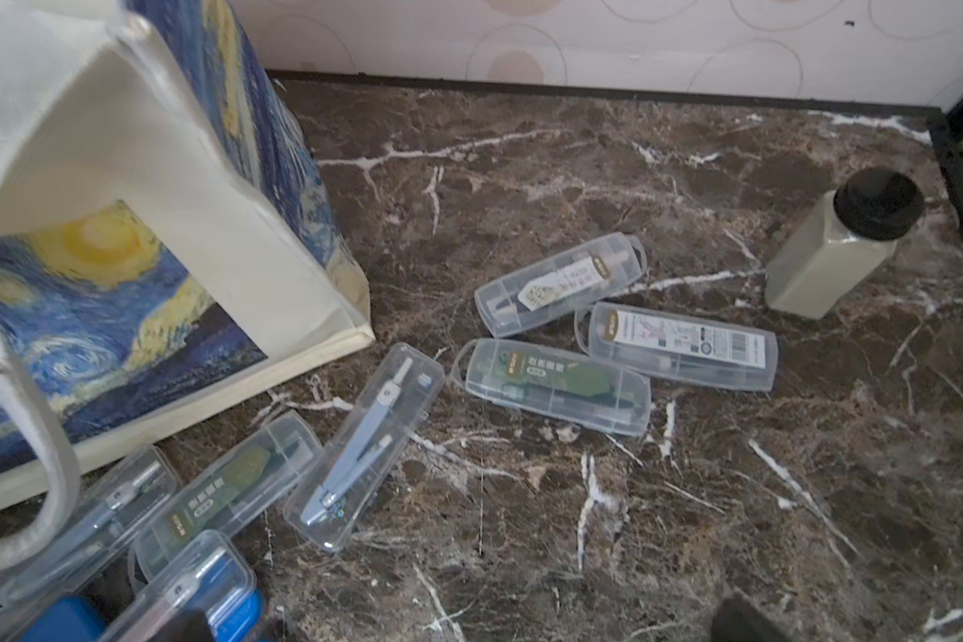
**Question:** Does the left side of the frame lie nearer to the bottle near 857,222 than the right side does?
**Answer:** no

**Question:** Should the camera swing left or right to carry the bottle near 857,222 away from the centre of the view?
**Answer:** left

